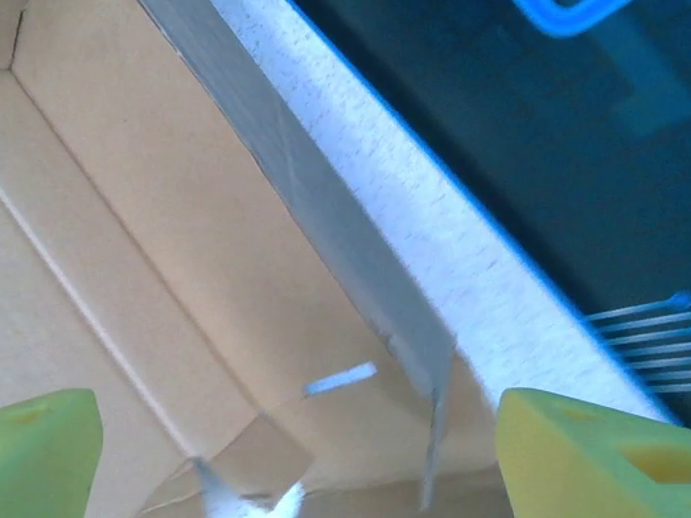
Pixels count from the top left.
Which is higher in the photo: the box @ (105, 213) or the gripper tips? the box @ (105, 213)
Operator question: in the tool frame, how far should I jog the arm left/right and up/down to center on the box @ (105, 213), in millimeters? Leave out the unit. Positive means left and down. +122, +70
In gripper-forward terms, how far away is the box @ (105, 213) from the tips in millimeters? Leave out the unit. 232
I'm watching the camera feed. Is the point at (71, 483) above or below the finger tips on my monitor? below
